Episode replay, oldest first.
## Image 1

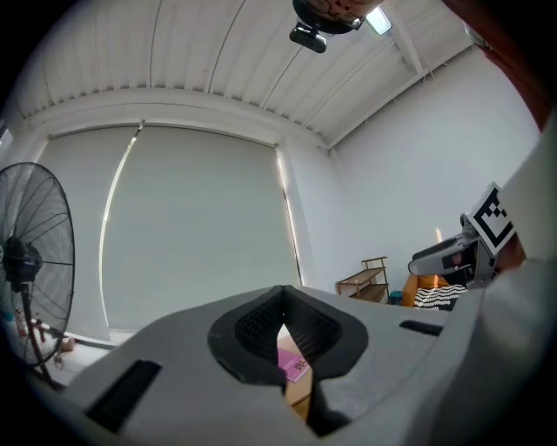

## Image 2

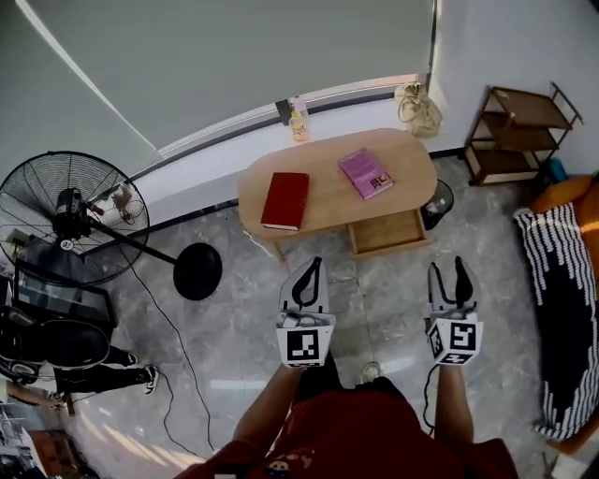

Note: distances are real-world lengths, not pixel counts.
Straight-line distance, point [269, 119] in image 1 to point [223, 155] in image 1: 2.6 ft.
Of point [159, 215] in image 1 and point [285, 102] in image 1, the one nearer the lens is point [159, 215] in image 1.
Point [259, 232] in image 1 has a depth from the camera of 4.1 ft.
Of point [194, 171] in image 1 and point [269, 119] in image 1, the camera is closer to point [194, 171] in image 1.
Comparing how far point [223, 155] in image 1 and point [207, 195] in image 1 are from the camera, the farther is point [223, 155] in image 1.
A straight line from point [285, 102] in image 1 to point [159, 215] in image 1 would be 6.4 ft long.
